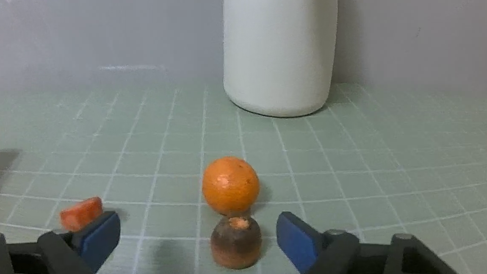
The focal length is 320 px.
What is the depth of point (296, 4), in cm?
26.1
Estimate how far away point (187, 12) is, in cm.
39.3
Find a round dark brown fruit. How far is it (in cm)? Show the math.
Pixel: (236, 237)
Edge pixels: (210, 243), (261, 243)
Apparent size = 261 − 210 = 51 px
True size ≈ 2.8 cm
Distance from the camera = focal length × true size ÷ apparent size = 320 × 2.8 ÷ 51 = 17.6 cm
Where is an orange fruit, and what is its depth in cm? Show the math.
Pixel: (229, 179)
Edge pixels: (202, 191), (258, 179)
Apparent size = √((258 − 202)² + (191 − 179)²) = 57 px
True size ≈ 3.7 cm
Distance from the camera = focal length × true size ÷ apparent size = 320 × 3.7 ÷ 57 = 20.8 cm
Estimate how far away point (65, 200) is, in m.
0.23
